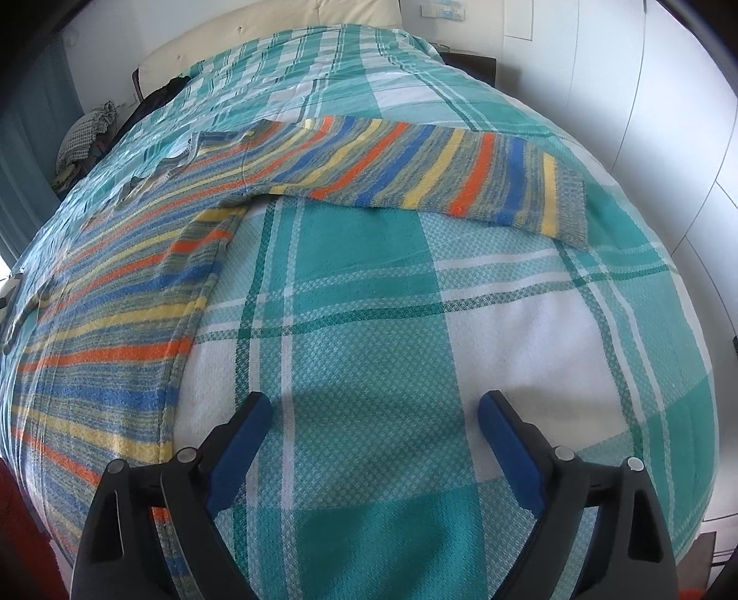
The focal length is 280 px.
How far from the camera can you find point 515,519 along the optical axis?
0.262 ft

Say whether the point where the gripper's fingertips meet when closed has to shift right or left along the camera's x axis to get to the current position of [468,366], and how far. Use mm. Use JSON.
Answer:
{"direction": "right", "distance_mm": 41}

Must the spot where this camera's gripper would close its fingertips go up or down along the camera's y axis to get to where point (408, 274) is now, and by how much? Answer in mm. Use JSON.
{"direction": "up", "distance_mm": 58}

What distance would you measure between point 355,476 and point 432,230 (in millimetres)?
132

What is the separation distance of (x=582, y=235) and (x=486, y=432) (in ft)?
0.449

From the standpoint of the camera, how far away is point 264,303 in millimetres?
147

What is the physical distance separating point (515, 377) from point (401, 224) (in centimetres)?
10.6

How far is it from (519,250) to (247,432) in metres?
0.159

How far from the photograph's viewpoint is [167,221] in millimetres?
198

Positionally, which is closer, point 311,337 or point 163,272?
point 311,337

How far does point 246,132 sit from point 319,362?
30.7cm

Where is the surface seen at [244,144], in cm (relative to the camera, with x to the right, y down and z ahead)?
(-14.8, -19.8, 25.7)

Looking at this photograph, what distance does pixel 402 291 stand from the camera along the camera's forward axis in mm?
140

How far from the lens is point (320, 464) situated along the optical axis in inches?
4.00

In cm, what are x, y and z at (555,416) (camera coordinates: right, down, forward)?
(8.0, 4.4, 10.1)

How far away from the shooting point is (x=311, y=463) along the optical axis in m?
0.102

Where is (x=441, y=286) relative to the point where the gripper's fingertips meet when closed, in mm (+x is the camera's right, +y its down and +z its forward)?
(33, -51, 9)

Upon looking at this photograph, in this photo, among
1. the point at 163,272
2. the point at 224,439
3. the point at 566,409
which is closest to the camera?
the point at 224,439

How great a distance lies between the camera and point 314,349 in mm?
130

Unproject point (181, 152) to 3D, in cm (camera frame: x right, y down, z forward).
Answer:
(-29.2, -25.2, 30.5)

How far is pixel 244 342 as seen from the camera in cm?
13.5

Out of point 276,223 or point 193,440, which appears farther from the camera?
point 276,223

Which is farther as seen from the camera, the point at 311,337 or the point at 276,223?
the point at 276,223

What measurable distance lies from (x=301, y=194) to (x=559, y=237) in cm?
17.1

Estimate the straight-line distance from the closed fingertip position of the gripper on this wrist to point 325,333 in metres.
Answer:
0.037

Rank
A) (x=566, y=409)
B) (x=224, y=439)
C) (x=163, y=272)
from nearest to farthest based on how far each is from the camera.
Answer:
1. (x=224, y=439)
2. (x=566, y=409)
3. (x=163, y=272)

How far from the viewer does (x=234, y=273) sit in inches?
6.35
